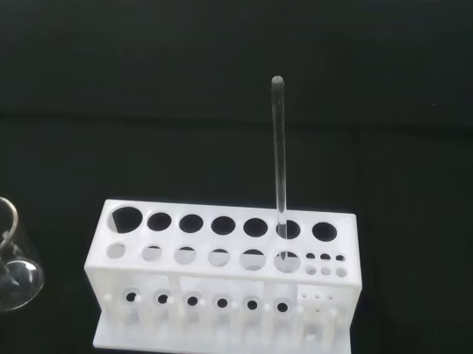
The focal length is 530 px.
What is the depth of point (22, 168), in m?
0.632
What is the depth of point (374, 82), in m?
0.732
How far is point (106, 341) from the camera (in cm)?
48.6
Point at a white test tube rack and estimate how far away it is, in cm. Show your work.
Location: (227, 279)
Edges: (86, 273), (361, 288)
Size in the image = sqrt((361 - 86)^2 + (288 - 273)^2) = 275 px
Physical size: about 22.6 cm
Depth = focal length * physical size / size in the image = 530 * 22.6 / 275 = 43.6 cm
